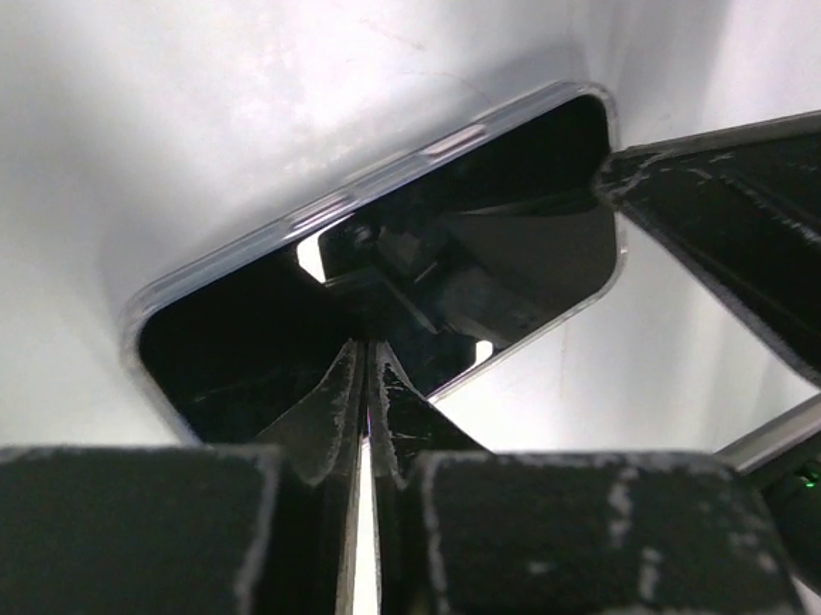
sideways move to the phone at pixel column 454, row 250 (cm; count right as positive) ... 3
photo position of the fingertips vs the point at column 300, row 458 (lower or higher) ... higher
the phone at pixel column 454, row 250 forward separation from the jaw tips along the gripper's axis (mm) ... 27
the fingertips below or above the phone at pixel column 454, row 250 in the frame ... below
